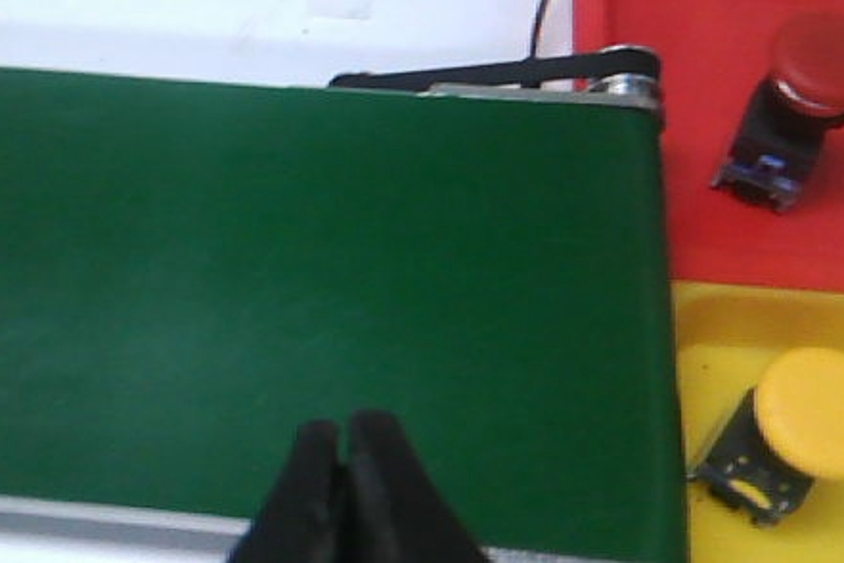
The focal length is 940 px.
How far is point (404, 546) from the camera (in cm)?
8.4
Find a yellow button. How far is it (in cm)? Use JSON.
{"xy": [827, 418], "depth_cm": 26.2}
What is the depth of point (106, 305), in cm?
29.2
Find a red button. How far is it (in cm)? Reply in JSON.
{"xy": [831, 64], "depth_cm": 31.3}
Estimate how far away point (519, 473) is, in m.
0.266
